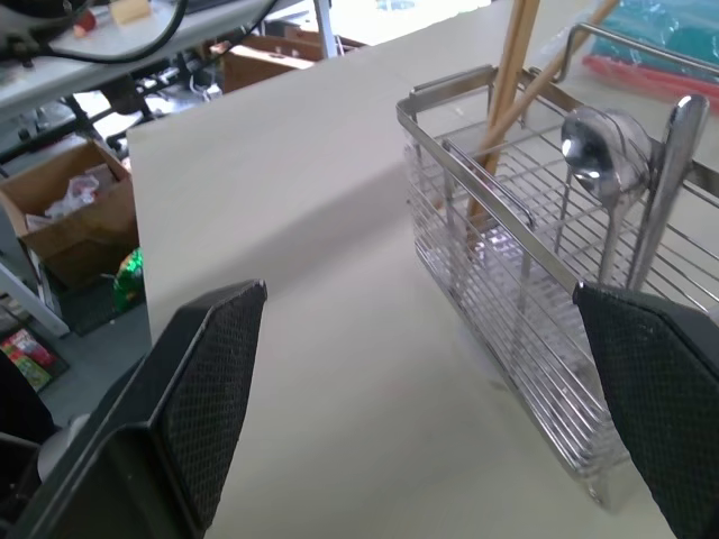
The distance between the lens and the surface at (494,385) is 27.8 cm.
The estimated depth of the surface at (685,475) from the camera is 6.6 cm.
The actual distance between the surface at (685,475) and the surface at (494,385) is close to 21.9 cm.
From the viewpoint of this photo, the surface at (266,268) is 39.2 cm away.
